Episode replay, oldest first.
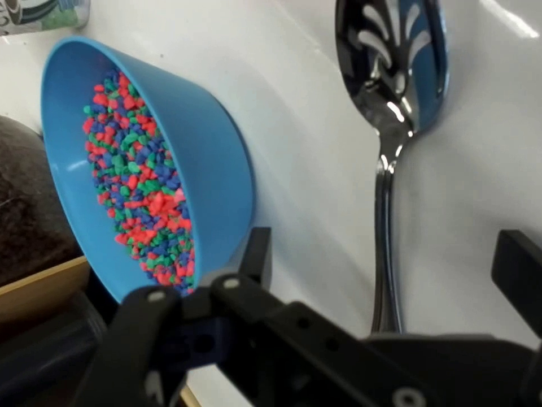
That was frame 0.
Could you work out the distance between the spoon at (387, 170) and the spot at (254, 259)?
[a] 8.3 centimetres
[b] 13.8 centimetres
a
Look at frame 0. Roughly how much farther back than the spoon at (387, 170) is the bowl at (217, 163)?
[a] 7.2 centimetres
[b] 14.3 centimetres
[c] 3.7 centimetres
c
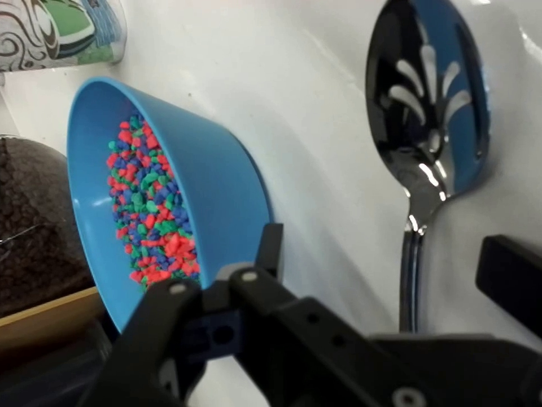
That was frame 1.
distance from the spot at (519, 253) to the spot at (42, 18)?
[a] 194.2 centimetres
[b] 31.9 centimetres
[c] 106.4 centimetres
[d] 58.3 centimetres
b
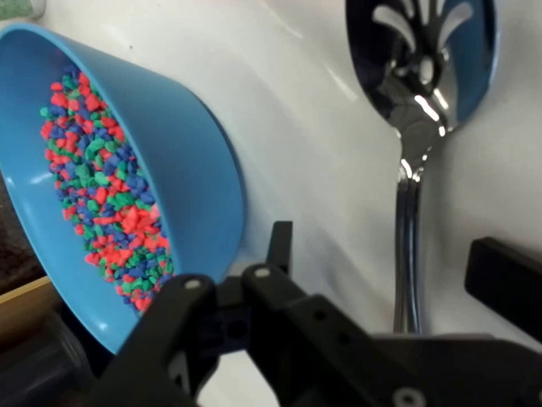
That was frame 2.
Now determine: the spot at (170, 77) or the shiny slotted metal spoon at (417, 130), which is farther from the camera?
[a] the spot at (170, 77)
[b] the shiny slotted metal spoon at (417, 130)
a
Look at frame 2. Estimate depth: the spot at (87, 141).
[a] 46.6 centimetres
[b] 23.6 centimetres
b
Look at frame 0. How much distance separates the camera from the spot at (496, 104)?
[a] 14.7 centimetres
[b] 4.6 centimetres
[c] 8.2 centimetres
a
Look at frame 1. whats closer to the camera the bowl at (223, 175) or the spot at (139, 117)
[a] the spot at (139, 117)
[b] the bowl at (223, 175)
b
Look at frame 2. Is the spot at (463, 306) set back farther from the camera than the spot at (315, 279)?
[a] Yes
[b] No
b
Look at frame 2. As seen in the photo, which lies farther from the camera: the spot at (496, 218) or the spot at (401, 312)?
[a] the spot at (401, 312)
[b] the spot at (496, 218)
a
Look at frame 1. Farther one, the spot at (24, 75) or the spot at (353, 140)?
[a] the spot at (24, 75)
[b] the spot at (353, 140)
a
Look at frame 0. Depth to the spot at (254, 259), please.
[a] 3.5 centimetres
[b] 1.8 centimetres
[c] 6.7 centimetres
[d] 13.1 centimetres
d
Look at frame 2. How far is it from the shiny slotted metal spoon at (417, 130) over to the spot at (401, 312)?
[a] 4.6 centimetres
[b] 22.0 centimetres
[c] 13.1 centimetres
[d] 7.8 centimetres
d
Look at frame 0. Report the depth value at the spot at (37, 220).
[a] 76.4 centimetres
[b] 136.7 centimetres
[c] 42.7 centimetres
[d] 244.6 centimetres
c
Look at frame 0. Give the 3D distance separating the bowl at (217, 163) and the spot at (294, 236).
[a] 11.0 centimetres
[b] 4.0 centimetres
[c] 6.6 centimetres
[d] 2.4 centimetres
c
